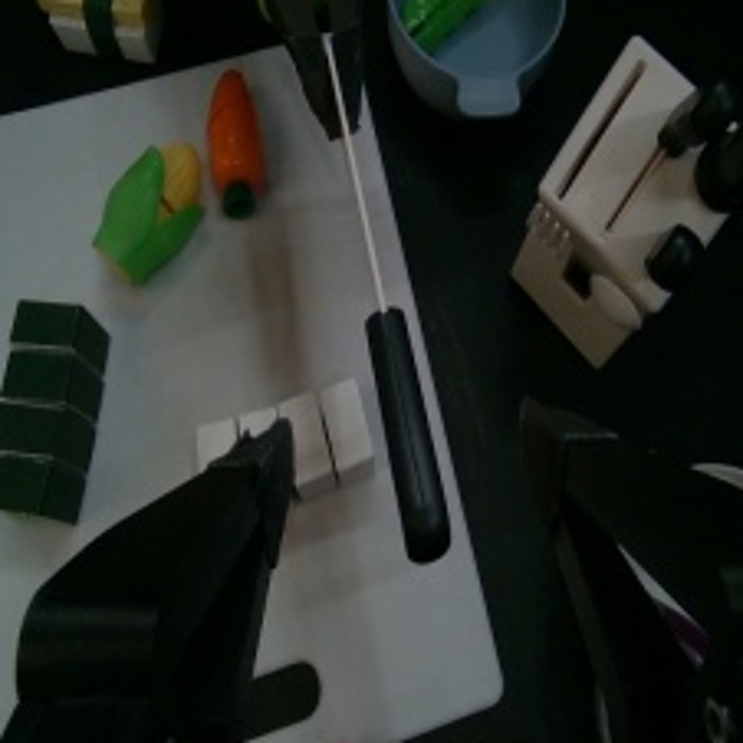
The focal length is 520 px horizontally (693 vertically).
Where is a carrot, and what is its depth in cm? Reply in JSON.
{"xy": [238, 156], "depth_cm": 33.2}
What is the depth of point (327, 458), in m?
0.275
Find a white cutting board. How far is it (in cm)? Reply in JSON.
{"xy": [274, 307], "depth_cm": 33.4}
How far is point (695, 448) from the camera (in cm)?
31.4
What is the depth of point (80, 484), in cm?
29.7
